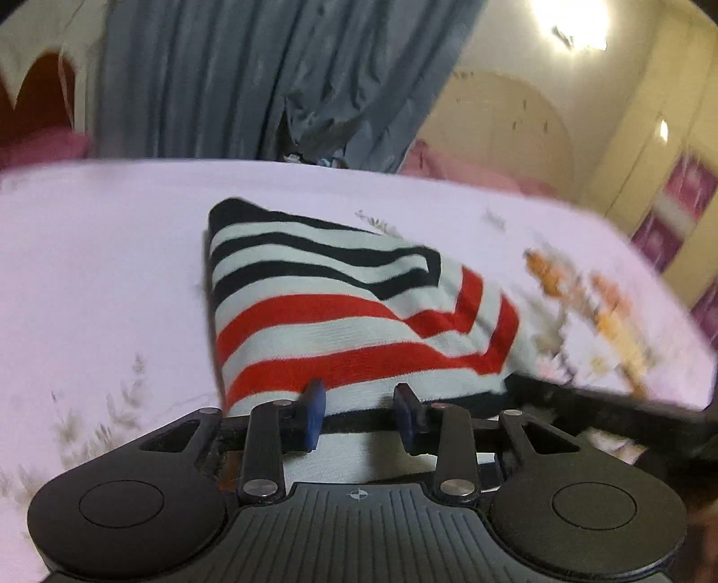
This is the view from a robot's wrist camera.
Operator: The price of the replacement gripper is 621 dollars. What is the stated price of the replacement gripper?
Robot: The stated price of the replacement gripper is 621 dollars.
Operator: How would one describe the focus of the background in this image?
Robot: Soft and blurred
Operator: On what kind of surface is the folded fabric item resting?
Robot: It is resting on a pale surface decorated with a floral pattern.
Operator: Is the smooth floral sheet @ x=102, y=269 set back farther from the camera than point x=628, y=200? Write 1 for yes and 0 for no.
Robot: 0
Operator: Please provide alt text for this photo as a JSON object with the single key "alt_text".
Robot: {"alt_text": "A black gripper in front of a folded striped cloth on a pale floral surface, with a grey curtain in the background."}
